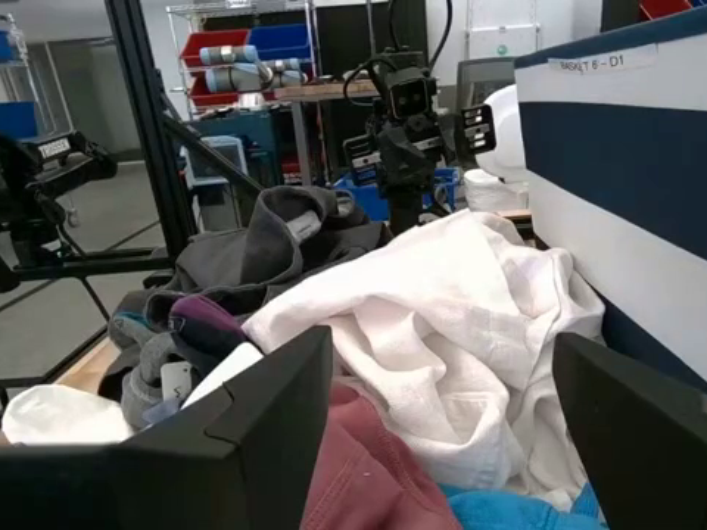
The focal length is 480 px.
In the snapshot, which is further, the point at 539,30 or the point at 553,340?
the point at 539,30

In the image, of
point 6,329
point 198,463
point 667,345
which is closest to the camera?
point 198,463

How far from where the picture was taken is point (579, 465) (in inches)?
11.48

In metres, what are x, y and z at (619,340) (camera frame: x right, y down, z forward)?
(0.163, 0.046, 0.276)

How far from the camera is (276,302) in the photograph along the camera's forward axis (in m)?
0.339

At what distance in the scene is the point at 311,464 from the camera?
0.091 meters

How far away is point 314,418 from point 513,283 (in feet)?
0.885

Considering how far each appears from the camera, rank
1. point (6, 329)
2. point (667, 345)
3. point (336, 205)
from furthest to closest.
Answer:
point (6, 329) > point (336, 205) > point (667, 345)

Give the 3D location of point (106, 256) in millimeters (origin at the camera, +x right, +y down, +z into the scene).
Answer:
(-416, -14, 852)

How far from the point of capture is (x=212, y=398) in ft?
0.237

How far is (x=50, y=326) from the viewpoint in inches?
99.70

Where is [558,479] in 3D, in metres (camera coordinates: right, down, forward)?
(0.129, 0.135, 0.287)

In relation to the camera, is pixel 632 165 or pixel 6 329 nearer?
pixel 632 165

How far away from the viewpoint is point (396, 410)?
24.6cm

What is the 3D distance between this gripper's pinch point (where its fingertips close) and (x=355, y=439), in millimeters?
153

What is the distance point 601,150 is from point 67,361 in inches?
21.64

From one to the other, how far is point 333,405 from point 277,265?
0.574 feet

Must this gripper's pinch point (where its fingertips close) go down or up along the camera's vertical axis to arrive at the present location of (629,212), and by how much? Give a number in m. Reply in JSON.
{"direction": "up", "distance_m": 0.048}

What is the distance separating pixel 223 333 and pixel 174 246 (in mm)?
496

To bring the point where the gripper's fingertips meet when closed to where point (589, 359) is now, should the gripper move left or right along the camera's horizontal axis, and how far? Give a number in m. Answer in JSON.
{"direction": "right", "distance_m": 0.023}

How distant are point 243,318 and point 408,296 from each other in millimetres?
140

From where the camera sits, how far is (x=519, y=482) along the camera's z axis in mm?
283

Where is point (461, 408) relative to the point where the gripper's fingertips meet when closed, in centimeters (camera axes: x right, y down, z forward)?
(3.7, 5.9, 14.6)

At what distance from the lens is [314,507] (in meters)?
0.198

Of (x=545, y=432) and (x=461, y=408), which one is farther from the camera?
(x=545, y=432)

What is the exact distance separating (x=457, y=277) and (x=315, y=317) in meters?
0.099

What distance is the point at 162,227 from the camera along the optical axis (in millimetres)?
777
